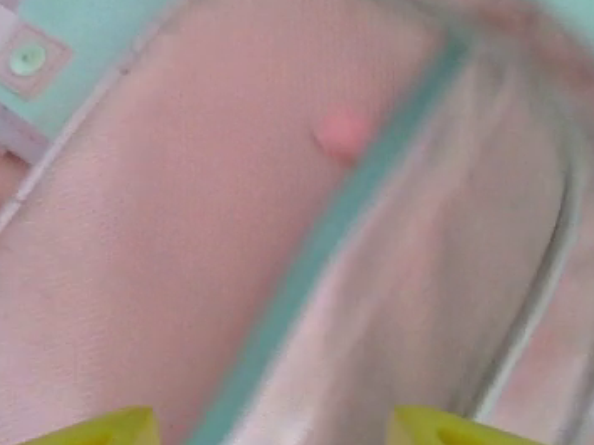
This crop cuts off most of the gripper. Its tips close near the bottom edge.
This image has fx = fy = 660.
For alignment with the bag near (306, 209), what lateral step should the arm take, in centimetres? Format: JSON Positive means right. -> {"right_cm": 1.4}
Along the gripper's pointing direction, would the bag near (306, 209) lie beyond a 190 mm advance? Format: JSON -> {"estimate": false}
